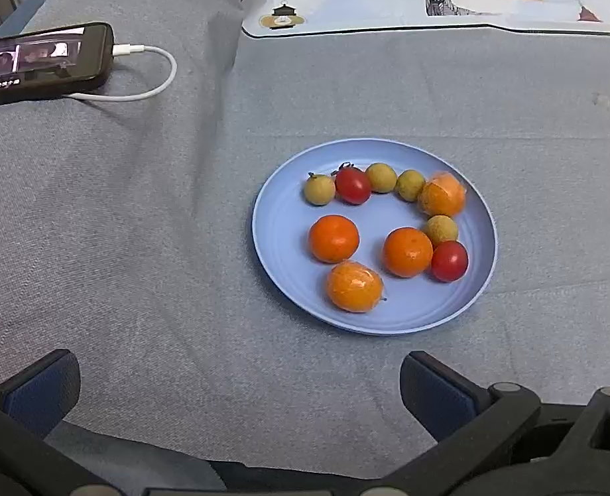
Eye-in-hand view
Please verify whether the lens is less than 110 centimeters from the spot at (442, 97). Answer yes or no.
yes
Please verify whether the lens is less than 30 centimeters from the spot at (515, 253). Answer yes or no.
no
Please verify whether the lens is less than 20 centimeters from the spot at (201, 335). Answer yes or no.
no
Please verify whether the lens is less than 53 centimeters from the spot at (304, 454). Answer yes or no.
yes
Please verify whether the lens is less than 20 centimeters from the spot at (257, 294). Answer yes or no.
no
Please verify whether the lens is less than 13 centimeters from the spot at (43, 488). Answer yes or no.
yes
